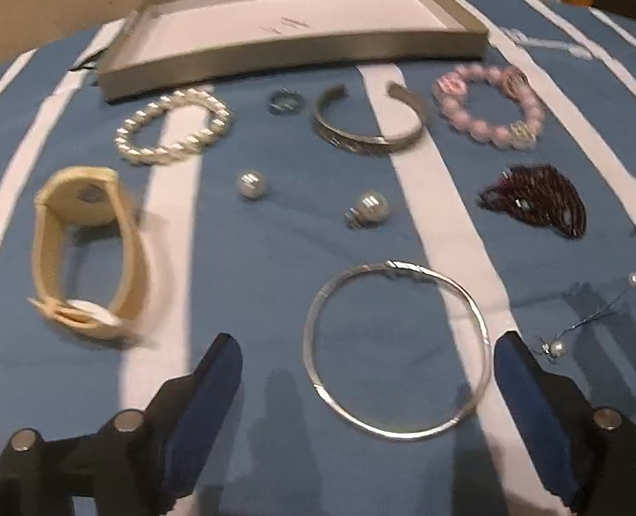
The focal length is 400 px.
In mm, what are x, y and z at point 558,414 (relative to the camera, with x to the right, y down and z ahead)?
(51, 35, 71)

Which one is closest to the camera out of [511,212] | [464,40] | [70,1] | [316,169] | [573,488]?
[573,488]

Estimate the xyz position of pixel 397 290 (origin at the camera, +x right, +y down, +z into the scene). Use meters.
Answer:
(0.032, 0.013, 0.162)

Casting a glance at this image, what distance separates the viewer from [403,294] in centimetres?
16.1

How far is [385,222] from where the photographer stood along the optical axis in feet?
0.598

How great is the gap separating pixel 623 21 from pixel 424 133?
53.1 cm

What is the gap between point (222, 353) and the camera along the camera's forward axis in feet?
0.349

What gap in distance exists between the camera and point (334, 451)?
0.126 metres

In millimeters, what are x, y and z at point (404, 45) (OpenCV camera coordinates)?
(59, -153, 256)

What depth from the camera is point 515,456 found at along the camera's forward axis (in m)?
0.119

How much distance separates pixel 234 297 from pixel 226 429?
54 mm

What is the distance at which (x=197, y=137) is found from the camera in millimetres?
215

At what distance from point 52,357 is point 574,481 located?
0.189 metres

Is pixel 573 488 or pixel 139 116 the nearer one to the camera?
pixel 573 488

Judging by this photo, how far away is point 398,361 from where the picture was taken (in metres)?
0.144

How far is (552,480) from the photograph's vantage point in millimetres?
65

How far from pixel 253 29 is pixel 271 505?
0.349m

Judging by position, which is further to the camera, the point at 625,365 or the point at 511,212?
the point at 511,212

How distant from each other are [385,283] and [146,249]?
111mm

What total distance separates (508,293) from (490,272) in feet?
0.041

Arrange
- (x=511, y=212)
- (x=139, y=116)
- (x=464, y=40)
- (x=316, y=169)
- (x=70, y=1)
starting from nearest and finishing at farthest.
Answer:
(x=511, y=212)
(x=316, y=169)
(x=139, y=116)
(x=464, y=40)
(x=70, y=1)

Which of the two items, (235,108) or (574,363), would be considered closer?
(574,363)

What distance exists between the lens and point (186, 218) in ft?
0.619
